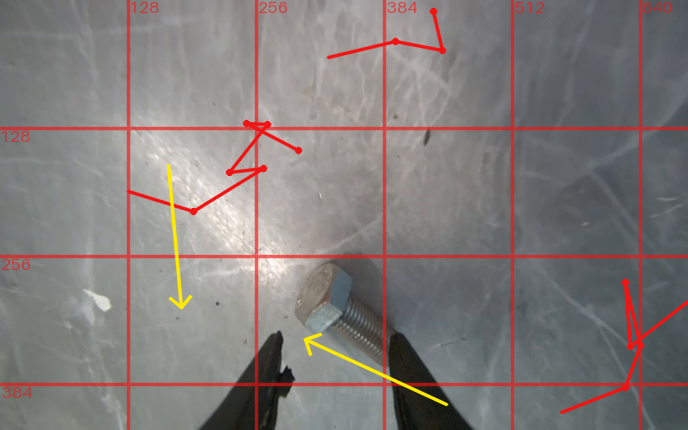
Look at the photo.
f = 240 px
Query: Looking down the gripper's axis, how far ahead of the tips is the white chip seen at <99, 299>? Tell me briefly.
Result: Around 24 mm to go.
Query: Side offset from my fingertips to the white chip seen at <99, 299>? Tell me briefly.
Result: Just about 112 mm to the left.
